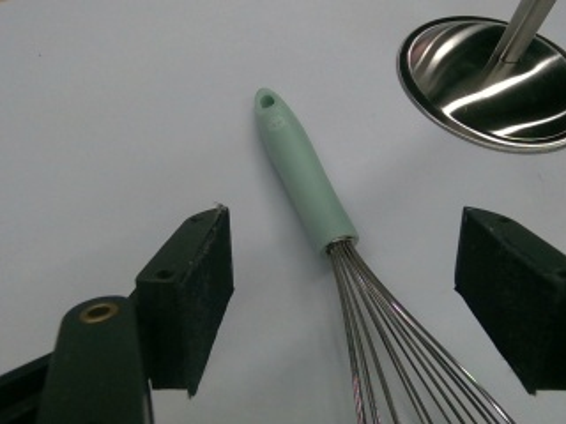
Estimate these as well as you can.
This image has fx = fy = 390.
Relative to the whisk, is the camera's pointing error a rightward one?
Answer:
No
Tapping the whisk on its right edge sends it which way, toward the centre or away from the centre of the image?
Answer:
Toward the centre
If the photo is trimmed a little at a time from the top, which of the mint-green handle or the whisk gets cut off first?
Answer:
The mint-green handle
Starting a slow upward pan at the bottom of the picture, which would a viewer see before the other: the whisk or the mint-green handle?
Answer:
The whisk
